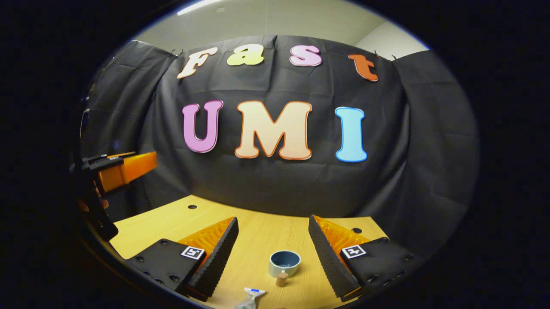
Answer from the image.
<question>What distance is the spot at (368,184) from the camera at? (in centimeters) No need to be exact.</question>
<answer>59</answer>
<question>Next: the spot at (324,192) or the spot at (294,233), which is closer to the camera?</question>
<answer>spot at (294,233)</answer>
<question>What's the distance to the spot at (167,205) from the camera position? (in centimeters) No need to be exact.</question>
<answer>50</answer>
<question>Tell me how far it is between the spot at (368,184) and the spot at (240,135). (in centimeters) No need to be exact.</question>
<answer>70</answer>
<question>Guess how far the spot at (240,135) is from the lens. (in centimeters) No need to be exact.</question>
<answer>62</answer>
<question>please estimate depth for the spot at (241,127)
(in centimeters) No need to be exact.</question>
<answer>61</answer>
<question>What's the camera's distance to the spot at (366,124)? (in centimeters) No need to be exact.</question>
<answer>59</answer>
